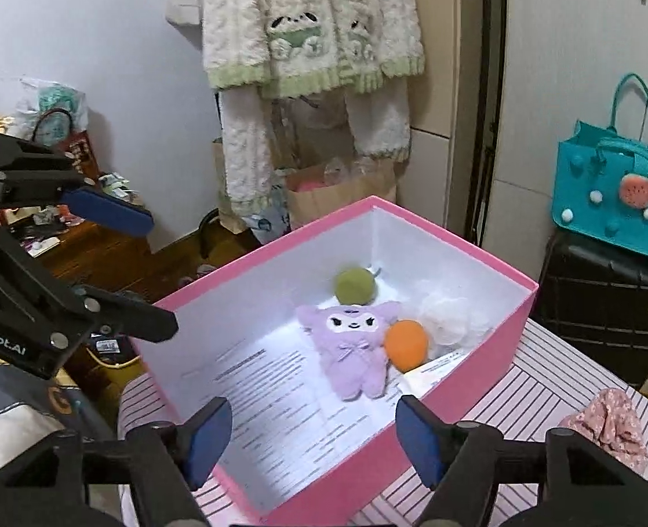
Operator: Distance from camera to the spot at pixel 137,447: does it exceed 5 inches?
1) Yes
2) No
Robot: 2
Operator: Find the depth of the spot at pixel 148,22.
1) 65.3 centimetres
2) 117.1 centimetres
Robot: 2
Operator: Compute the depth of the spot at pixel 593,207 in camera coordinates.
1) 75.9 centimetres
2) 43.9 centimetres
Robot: 1
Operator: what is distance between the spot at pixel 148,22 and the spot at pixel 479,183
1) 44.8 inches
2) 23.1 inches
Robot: 1
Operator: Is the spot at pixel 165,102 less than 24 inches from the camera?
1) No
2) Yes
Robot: 1
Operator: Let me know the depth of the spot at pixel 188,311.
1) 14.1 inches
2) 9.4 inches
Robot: 1
